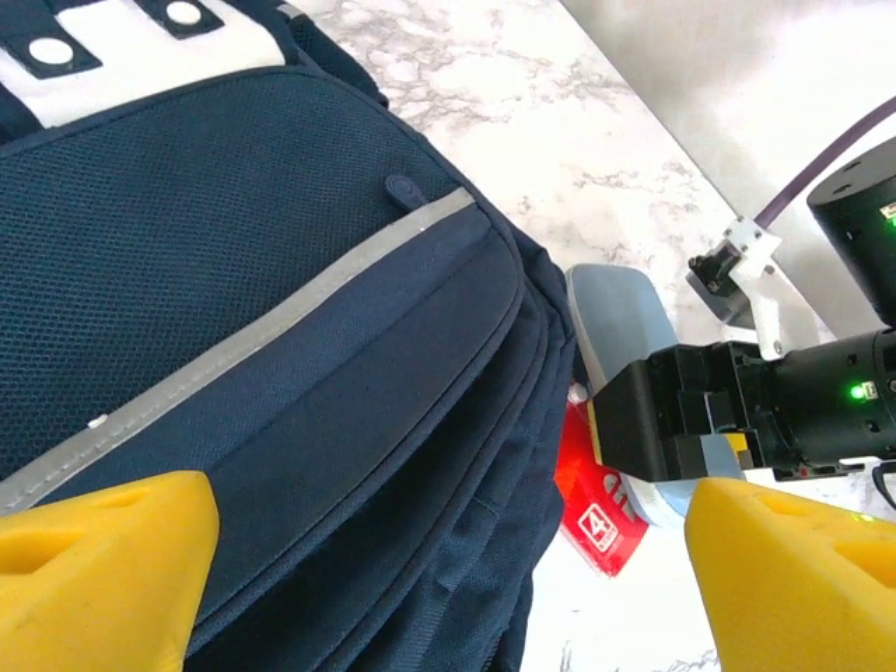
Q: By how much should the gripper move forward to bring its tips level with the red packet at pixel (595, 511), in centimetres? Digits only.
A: 15.4
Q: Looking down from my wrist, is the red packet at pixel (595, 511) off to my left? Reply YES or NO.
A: NO
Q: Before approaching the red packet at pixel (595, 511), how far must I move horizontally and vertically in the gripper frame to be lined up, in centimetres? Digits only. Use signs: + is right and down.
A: 8.1, 16.9
